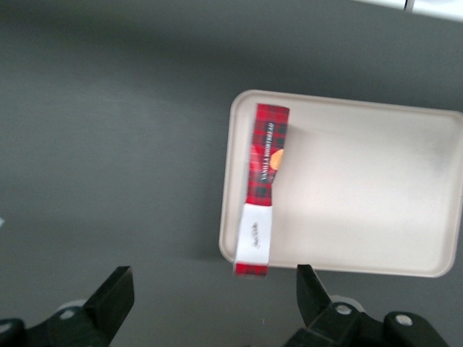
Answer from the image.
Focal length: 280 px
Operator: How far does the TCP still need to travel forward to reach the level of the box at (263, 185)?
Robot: approximately 174 millimeters
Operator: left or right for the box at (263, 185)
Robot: right
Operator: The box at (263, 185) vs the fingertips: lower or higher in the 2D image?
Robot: higher
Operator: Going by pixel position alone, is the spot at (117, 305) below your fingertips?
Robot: yes
